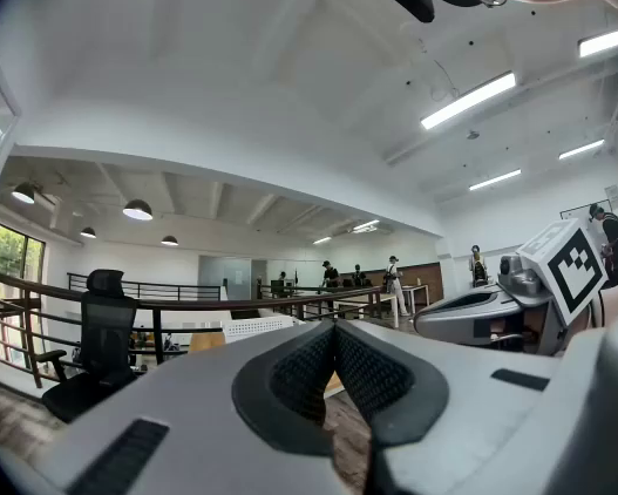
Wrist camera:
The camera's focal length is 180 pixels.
Depth to the spot at (303, 180), please.
2.03 meters
How far apart are the spot at (361, 89) and the spot at (303, 180) in real space, point to point?
1.67 meters
How far away does the spot at (198, 120) sit from the point where this was shot?
1.48 meters
From the spot at (180, 136), how far is the spot at (386, 137)?
3.16 meters
